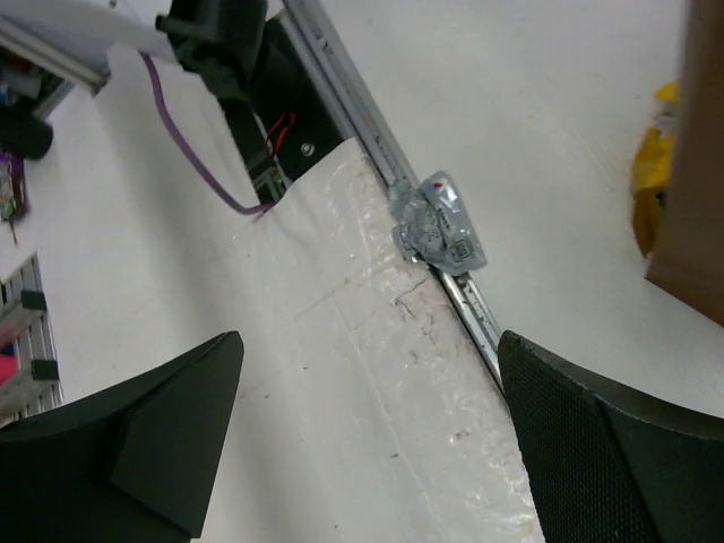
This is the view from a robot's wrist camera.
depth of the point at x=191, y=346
Somewhere near 492 millimeters.
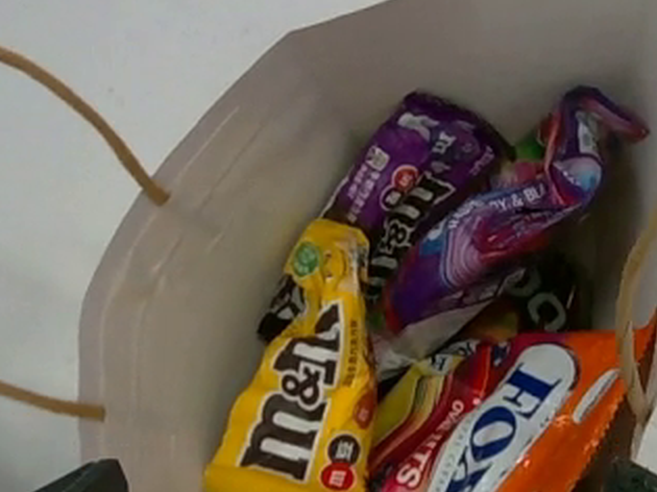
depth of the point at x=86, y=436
Somewhere near 250 millimeters.
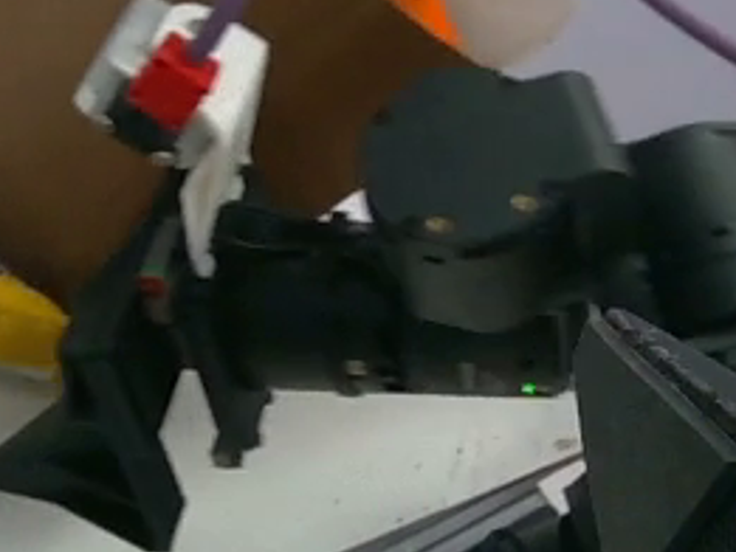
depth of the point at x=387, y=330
Somewhere near 354 millimeters.
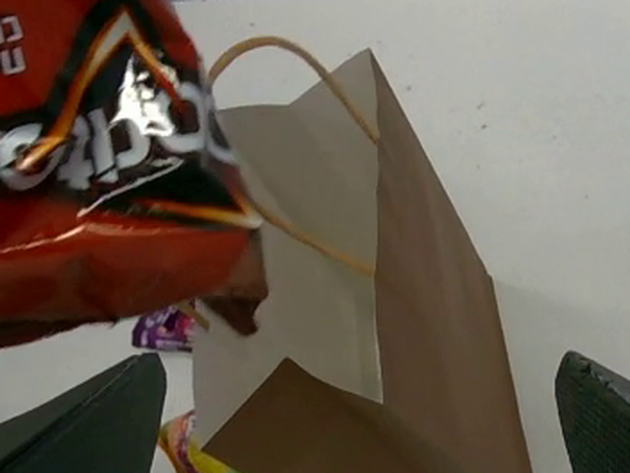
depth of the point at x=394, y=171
Somewhere near 370 millimeters.
